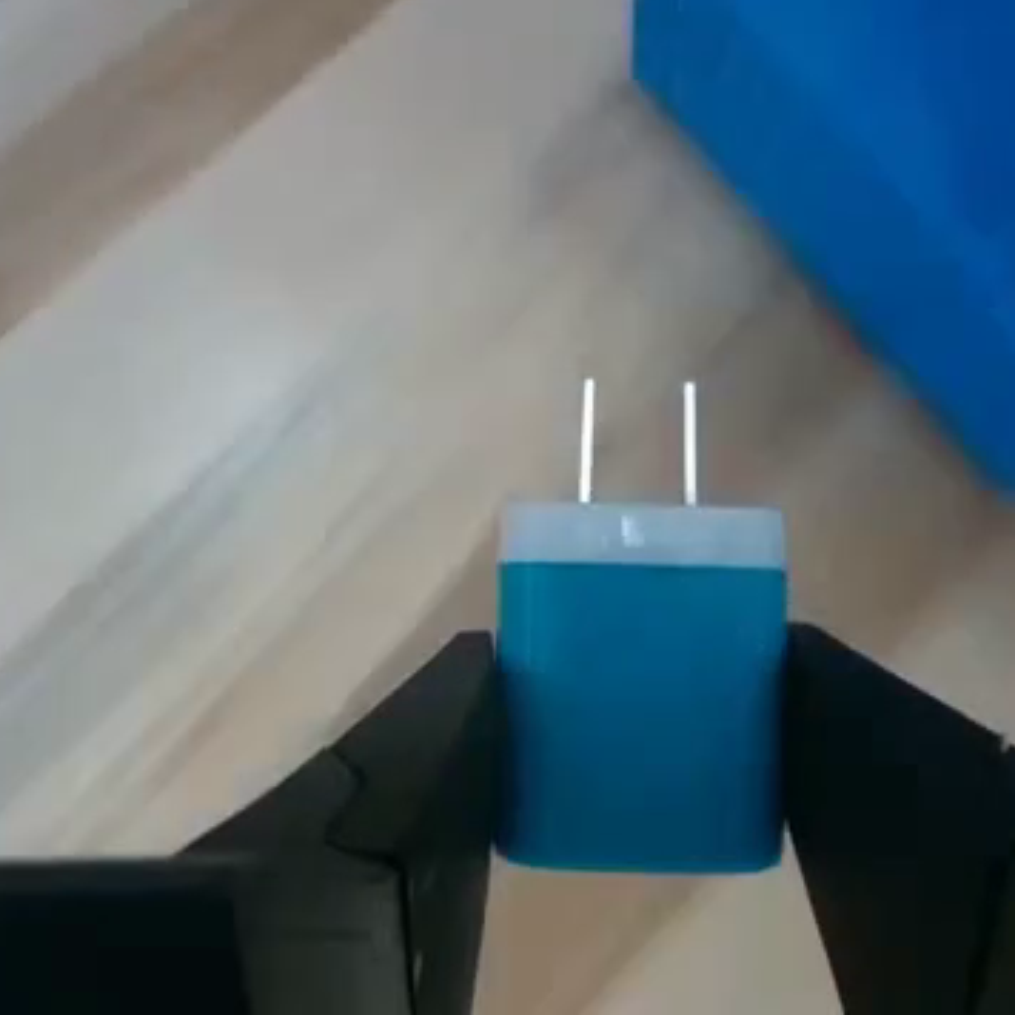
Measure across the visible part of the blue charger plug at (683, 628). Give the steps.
Physical span ≈ 2.9 cm
Edge pixels: (500, 623), (785, 631)
Apparent span = √((785 - 500)² + (631 - 623)²) = 285 px
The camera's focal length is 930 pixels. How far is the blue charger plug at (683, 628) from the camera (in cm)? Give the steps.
Distance = focal length · physical span / apparent span = 930 · 2.9 / 285 = 9.5 cm
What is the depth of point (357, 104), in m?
0.190
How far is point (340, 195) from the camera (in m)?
0.188
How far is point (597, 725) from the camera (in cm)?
9.3
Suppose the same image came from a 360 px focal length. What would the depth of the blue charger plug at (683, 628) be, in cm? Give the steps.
Distance = focal length · physical span / apparent span = 360 · 2.9 / 285 = 3.7 cm
